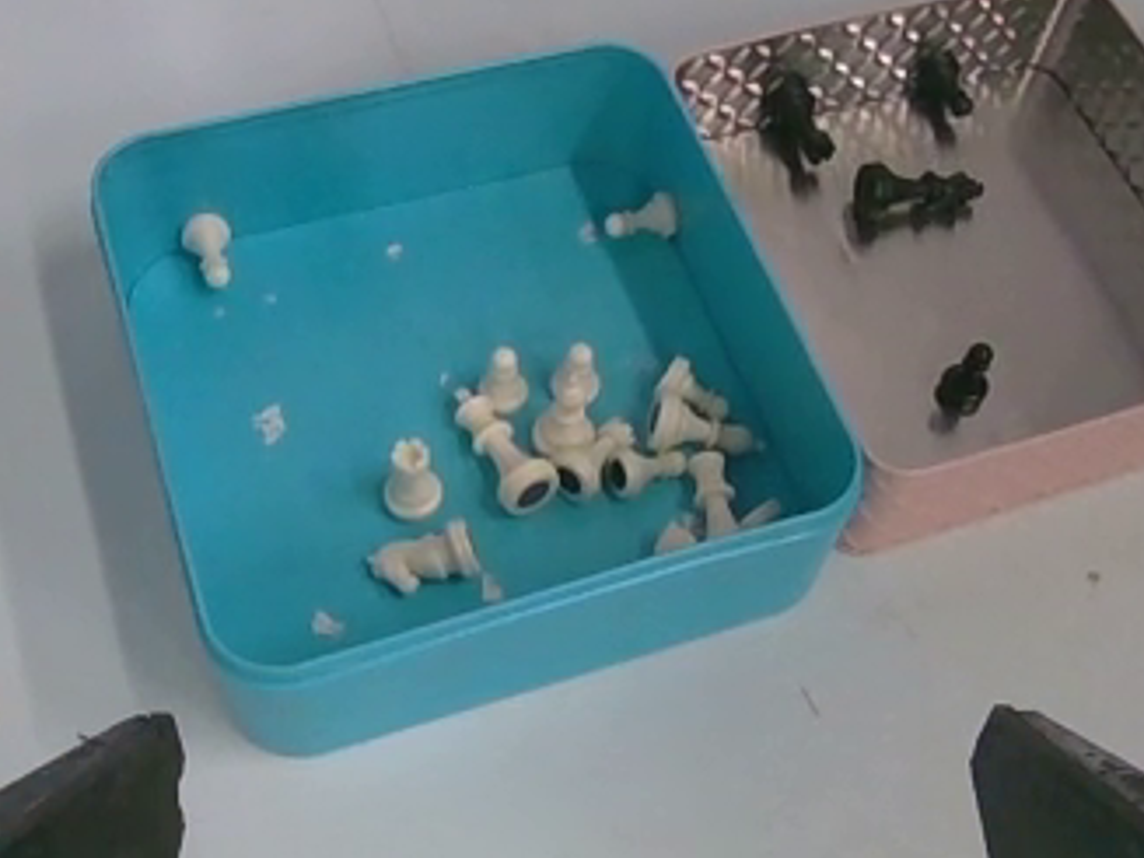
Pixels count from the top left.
which direction does the blue tray near (411, 222) need to be dragged to reach the pink tray near (1117, 250), right or left?
right

Does the blue tray near (411, 222) have a width larger than 82 millimetres? Yes or no?
yes

